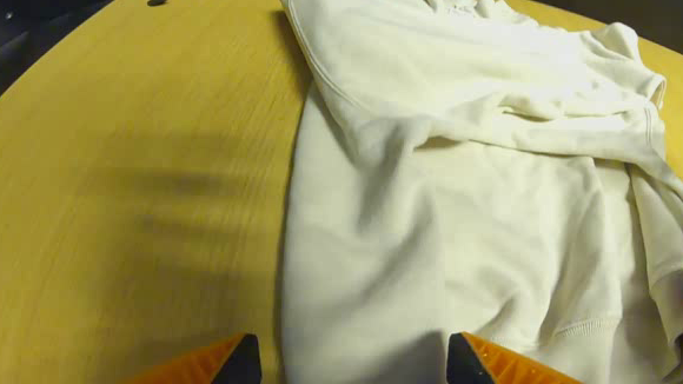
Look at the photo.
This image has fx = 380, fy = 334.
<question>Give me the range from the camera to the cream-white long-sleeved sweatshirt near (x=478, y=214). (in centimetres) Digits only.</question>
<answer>20.7</answer>
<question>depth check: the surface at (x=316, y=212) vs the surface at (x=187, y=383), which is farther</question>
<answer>surface at (x=316, y=212)</answer>
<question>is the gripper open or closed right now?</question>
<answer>it's open</answer>
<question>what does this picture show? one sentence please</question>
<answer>a cream-white sweatshirt is laid out on a yellowish wooden table, with the orange and black tips of a gripper at the bottom edge.</answer>
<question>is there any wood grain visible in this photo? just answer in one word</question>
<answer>yes</answer>
